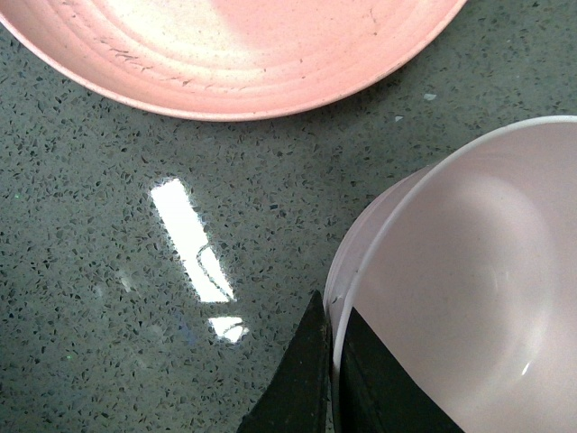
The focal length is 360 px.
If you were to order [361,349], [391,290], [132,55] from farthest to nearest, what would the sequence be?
[132,55] → [391,290] → [361,349]

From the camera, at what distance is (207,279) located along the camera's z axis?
15.9 cm

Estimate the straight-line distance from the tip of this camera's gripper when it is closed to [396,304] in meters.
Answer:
0.05

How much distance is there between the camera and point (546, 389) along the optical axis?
0.429 feet

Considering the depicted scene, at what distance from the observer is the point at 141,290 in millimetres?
158

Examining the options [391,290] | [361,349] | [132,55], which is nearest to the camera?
[361,349]

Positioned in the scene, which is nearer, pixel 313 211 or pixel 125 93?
pixel 125 93

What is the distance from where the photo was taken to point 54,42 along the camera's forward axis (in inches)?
5.68

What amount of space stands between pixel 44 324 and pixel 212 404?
82 millimetres

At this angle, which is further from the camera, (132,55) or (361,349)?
(132,55)

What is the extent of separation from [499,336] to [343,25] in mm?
146

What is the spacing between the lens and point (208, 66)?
0.519 ft

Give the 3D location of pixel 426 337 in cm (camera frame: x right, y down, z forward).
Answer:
(5.3, 4.5, 13.7)

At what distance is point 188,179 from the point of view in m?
0.16

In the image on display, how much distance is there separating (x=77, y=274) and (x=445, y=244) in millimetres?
156

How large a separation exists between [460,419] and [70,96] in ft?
0.70

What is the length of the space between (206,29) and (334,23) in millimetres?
58

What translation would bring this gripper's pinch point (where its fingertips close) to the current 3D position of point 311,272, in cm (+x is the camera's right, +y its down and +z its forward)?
(0.2, 0.1, 5.9)

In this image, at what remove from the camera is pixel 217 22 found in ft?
0.53

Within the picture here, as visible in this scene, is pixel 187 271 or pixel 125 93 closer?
pixel 125 93

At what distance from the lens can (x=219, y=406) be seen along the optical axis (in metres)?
0.16

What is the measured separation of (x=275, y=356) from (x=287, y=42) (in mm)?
140

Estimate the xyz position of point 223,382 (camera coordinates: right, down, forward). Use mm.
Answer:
(-29, 71, 157)

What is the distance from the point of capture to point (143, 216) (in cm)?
16.0

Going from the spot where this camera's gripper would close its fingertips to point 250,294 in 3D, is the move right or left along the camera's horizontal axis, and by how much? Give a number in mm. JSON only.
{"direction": "left", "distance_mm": 25}

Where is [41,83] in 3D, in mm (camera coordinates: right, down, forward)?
(-115, -64, 165)

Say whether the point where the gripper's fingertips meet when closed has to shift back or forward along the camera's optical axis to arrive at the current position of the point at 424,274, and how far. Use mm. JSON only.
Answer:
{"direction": "forward", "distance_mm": 36}
